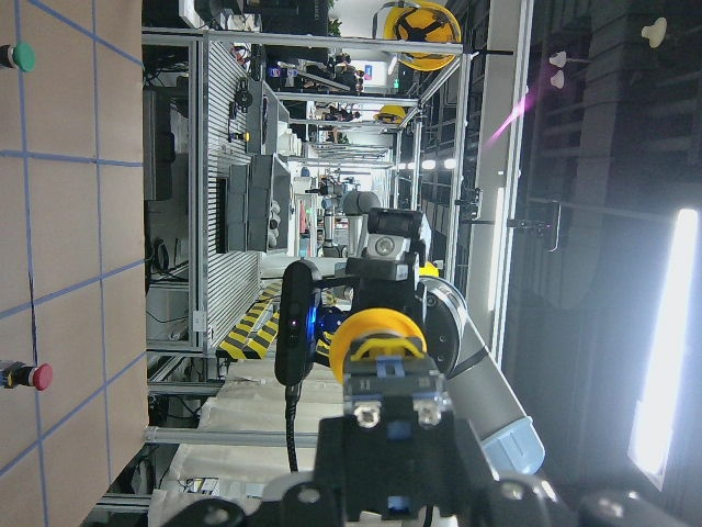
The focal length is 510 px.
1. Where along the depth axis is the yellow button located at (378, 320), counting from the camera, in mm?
192 mm
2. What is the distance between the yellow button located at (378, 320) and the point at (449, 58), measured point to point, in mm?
1945 mm
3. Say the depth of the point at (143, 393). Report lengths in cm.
133.2 cm
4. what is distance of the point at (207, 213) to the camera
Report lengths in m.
1.903 m
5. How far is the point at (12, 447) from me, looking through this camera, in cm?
79.6 cm
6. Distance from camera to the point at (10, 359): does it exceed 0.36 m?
yep
